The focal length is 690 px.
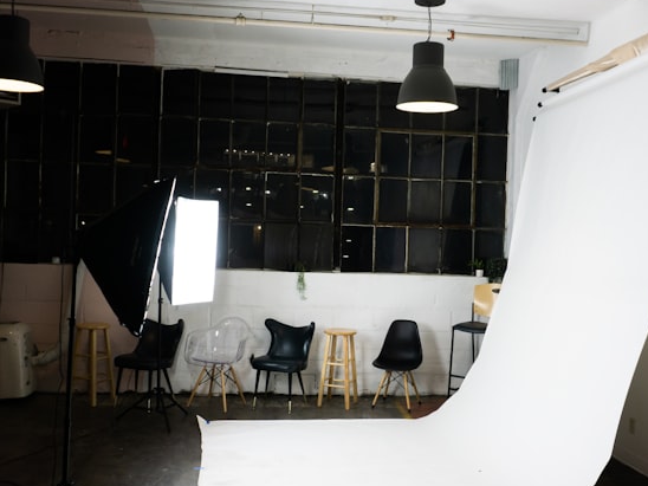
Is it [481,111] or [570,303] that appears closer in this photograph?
[570,303]

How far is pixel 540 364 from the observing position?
4.24 meters

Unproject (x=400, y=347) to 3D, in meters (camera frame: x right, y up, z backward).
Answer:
(0.66, -0.90, -5.93)

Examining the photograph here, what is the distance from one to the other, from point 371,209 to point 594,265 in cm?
269

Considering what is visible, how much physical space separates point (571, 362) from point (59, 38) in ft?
16.1

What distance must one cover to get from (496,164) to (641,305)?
3.20m

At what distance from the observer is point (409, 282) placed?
625 cm

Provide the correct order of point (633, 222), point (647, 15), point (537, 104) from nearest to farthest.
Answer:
point (633, 222) < point (647, 15) < point (537, 104)

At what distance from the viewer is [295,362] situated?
5642mm

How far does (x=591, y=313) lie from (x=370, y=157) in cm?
298

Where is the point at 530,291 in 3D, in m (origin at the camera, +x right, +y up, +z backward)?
(1.42, -0.33, -4.70)

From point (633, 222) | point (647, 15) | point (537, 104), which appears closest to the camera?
point (633, 222)

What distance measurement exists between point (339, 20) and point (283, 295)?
2377mm

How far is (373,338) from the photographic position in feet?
20.4

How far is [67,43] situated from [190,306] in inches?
98.9

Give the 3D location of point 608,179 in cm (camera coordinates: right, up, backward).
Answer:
(169, 38, -405)

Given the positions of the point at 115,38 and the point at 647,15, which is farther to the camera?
the point at 115,38

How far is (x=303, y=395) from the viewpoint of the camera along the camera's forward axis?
19.7ft

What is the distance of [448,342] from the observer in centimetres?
625

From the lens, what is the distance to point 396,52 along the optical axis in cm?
629

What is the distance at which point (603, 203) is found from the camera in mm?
4054

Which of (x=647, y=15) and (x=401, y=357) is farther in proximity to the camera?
(x=401, y=357)

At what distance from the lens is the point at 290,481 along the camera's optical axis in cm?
390
